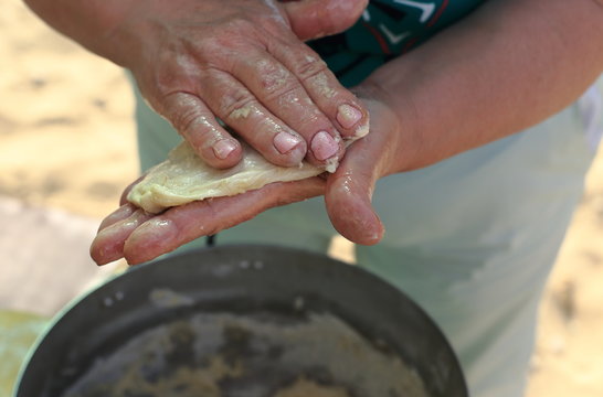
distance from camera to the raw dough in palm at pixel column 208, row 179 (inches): 23.9
